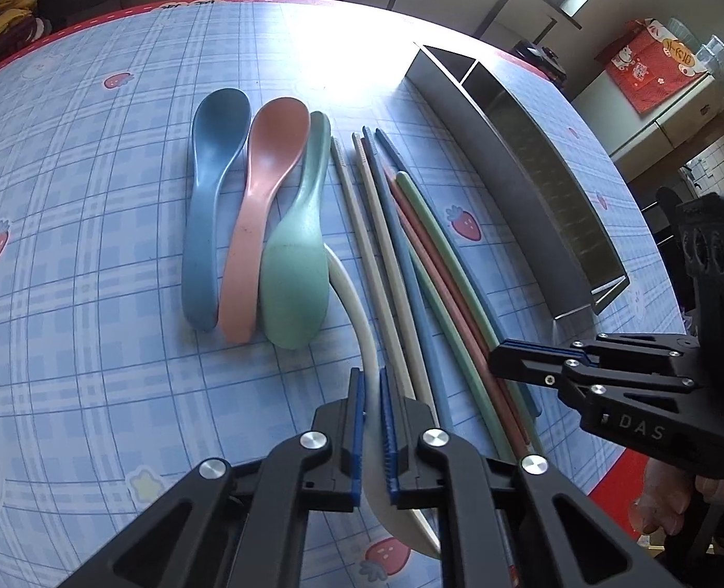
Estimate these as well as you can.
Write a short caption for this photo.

Gripper holding a utensil over a table

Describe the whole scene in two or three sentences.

A black gripper holds a white spoon above a table with a blue plaid cloth. Blue, pink and green spoons lie side by side next to a group of coloured chopsticks. A long, open grey box sits to the right, with part of a room visible in the background.

Need depth of the green spoon seen at column 295, row 257 from the camera. [mm]

About 130 millimetres

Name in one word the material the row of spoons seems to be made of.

Plastic

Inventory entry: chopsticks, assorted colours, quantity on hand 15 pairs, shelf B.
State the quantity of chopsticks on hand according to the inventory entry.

There are 15 pairs of chopsticks on hand.

Give me the depth of the pink spoon seen at column 259, row 199. [mm]

About 146 millimetres

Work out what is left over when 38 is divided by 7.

A remainder of 3

